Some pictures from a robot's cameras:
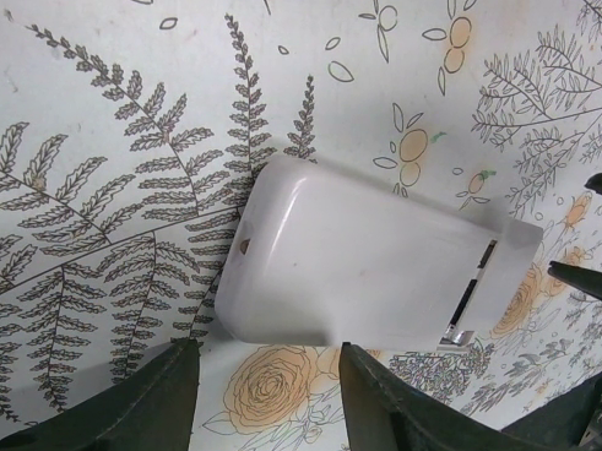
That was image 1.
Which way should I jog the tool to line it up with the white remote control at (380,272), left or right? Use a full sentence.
Relative to the end effector, the white remote control at (380,272) falls on the right.
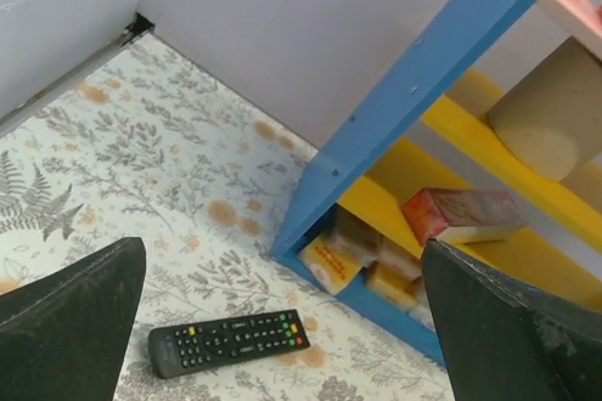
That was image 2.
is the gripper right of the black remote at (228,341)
Yes
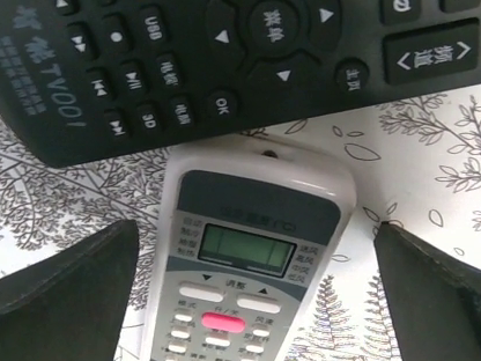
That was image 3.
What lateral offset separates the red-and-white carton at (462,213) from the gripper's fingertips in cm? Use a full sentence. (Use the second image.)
Taken left-right from the claw, the red-and-white carton at (462,213) is located 20.0 cm to the right.
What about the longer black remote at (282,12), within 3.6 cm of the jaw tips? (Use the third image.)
No
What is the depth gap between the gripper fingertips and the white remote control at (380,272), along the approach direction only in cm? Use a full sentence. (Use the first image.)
Ignoring sideways offset, the white remote control at (380,272) is ahead of the fingertips along the gripper's pointing direction by 2.3 cm.
